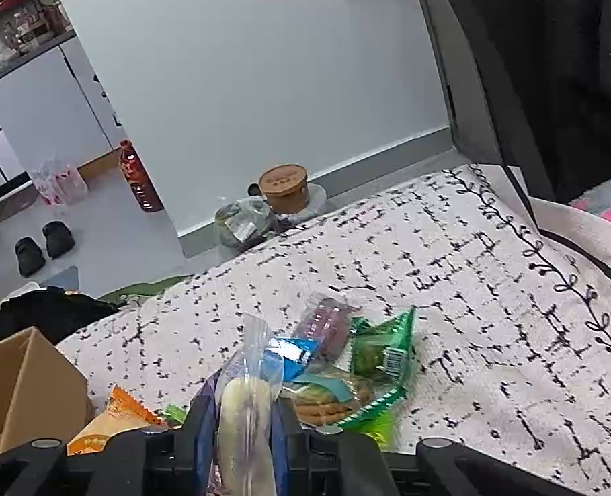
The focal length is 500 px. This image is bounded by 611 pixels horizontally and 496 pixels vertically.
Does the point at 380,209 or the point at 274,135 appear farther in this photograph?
the point at 274,135

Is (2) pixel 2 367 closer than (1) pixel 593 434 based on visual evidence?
No

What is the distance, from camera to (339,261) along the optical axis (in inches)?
17.72

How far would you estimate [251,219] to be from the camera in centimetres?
130.7

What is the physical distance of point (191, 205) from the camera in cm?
146.5

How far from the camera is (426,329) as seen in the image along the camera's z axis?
33.2cm

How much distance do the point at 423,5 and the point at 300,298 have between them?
47.45 inches

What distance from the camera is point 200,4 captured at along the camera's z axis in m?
1.177

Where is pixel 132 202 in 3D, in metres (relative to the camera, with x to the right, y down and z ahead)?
(-0.705, -0.193, 1.972)

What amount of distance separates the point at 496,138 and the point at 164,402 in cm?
40.9

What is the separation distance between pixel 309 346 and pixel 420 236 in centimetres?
15.3

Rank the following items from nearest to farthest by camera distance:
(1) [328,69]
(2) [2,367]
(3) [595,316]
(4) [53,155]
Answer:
1. (3) [595,316]
2. (2) [2,367]
3. (1) [328,69]
4. (4) [53,155]

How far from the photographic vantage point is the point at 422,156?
1.536 meters

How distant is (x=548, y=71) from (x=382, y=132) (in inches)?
45.40

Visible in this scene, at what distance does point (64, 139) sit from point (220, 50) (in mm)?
1470

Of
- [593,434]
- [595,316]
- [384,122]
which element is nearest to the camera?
[593,434]

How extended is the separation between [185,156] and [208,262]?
0.312 m

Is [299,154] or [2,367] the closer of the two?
[2,367]

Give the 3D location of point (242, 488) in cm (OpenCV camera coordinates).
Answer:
(-1.5, 6.0, 11.5)

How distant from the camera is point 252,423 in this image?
0.122m

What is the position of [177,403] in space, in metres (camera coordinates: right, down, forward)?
(-0.101, 0.124, 0.377)

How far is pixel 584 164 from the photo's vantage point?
35.7cm

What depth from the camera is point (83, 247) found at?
1.793 metres
